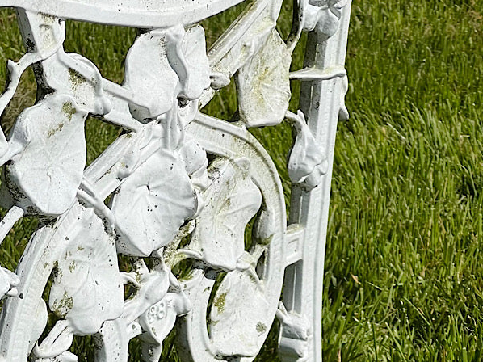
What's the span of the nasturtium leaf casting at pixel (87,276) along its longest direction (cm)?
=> 9 centimeters
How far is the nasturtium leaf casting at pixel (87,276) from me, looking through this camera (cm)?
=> 127 centimeters
